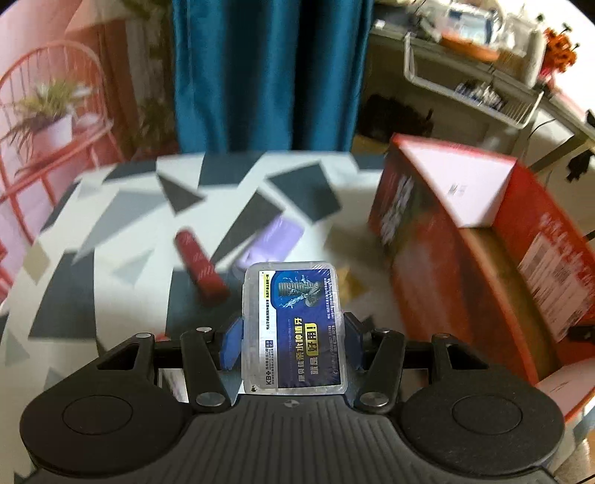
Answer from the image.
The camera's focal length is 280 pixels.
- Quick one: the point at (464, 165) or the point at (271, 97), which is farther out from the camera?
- The point at (271, 97).
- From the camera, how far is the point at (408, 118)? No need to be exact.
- Around 83cm.
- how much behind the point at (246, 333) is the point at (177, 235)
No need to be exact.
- Around 16cm.
